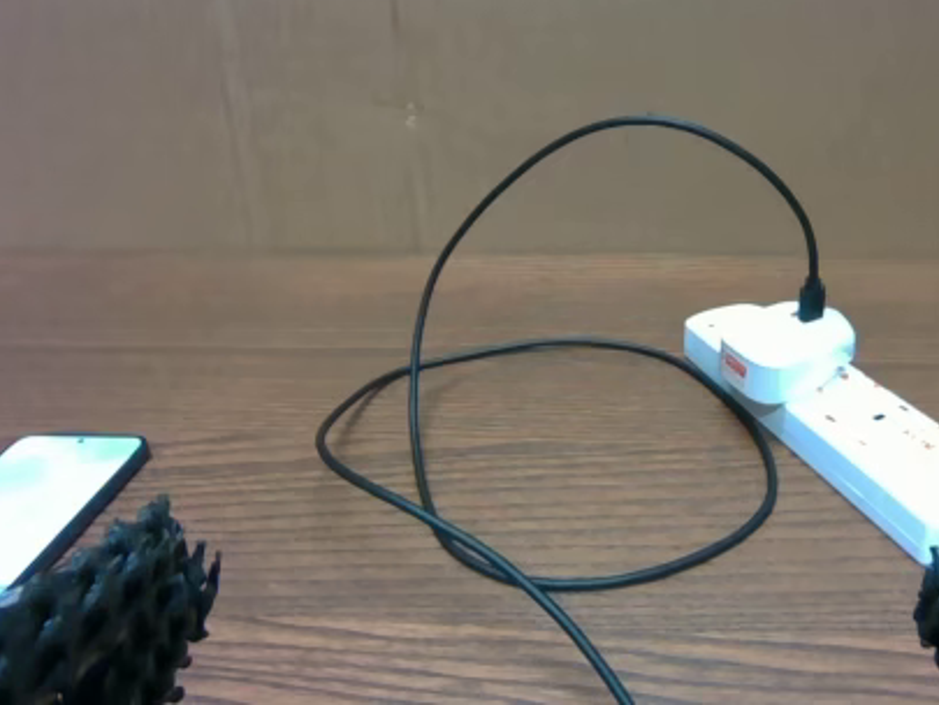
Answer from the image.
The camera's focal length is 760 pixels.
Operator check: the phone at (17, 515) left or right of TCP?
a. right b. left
b
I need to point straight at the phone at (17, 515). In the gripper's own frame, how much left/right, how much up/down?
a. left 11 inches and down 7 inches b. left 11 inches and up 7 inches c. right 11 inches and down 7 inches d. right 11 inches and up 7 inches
a
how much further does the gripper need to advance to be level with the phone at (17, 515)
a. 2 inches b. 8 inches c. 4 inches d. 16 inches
b
